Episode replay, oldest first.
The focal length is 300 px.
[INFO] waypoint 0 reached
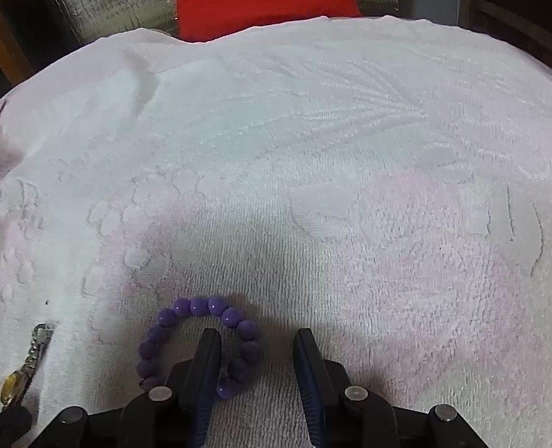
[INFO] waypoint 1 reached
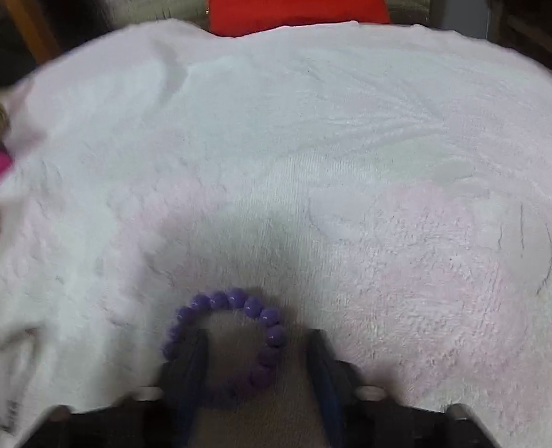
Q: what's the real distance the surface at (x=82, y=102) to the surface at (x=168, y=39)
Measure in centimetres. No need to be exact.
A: 18 cm
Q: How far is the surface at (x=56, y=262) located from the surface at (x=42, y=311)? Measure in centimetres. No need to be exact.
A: 4 cm
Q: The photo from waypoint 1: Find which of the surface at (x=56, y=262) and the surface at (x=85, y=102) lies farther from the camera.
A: the surface at (x=85, y=102)
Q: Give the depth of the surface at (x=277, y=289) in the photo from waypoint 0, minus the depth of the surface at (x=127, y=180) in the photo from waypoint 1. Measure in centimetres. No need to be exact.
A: -8 cm
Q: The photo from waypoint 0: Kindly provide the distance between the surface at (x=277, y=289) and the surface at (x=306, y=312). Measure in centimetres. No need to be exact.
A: 2 cm
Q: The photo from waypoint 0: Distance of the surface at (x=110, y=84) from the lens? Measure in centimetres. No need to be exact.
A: 35 cm
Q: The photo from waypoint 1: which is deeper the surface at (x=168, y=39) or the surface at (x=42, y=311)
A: the surface at (x=168, y=39)
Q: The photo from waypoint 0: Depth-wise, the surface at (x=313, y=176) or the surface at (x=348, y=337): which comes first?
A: the surface at (x=348, y=337)
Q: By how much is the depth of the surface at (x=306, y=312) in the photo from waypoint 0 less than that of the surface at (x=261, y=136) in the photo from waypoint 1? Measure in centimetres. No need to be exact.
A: 8 cm
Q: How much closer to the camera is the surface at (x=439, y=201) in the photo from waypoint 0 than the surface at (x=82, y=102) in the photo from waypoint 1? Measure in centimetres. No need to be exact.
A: 25 cm
